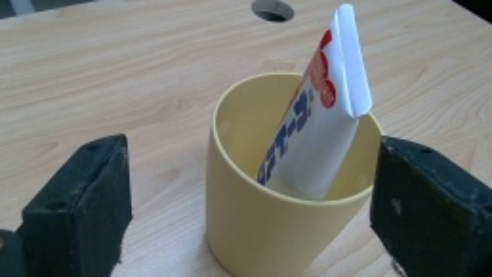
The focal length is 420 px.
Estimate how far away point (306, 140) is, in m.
0.158
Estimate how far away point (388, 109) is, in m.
0.376
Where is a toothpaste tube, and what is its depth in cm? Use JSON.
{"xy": [319, 115], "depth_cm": 14.8}
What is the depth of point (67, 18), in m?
0.407
